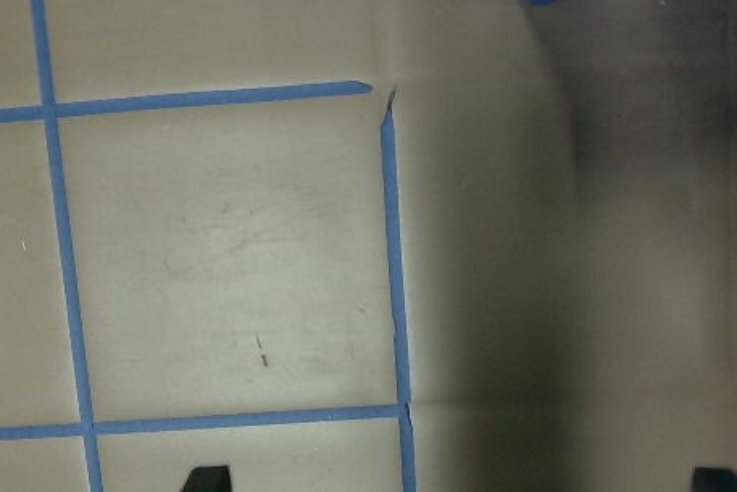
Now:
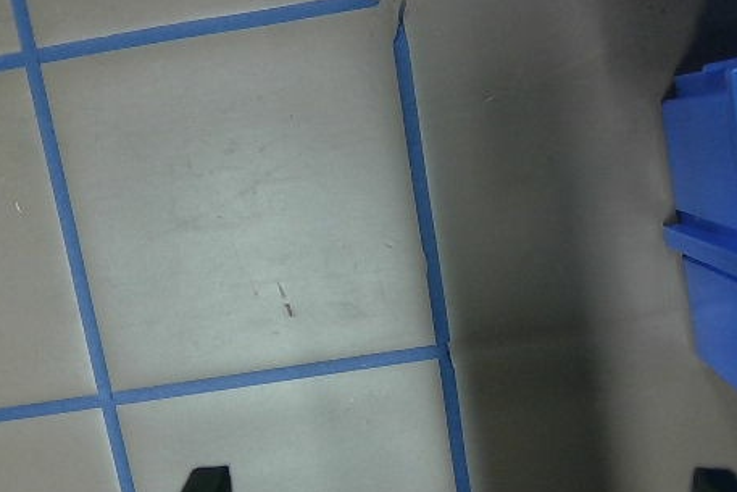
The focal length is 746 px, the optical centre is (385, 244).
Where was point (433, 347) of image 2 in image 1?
[394, 406]
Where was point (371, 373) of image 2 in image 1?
[336, 426]
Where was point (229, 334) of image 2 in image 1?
[208, 378]
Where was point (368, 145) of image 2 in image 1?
[350, 217]
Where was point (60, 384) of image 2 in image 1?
[47, 411]
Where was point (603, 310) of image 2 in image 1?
[555, 387]
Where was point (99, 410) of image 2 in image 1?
[80, 438]
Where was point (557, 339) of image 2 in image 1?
[510, 410]
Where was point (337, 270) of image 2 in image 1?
[313, 328]
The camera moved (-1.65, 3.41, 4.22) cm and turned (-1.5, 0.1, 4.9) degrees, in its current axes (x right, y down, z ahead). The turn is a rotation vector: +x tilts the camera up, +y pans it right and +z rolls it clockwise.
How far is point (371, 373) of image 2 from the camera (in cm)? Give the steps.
In image 1: (336, 426)
Lens distortion: small
Without the rotation = (336, 426) rotated by (1.5, -0.1, -4.9) degrees = (350, 409)
Disparity in y = 409 - 373 = 36 px
Pixels from centre = 409 - 244 = 165 px
Depth = (focal length * move down - pixels from centre * move ahead) / disparity = (746 * 3.41 - 165 * 4.22) / 36 = (2543.86 - 696.3) / 36 = 1847.56 / 36 = 51.3 cm
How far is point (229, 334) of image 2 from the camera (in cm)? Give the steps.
In image 1: (208, 378)
Lens distortion: small
Without the rotation = (208, 378) rotated by (1.5, -0.1, -4.9) degrees = (219, 373)
Disparity in y = 373 - 334 = 39 px
Pixels from centre = 373 - 244 = 129 px
Depth = (focal length * move down - pixels from centre * move ahead) / disparity = (746 * 3.41 - 129 * 4.22) / 39 = (2543.86 - 544.38) / 39 = 1999.48 / 39 = 51.3 cm
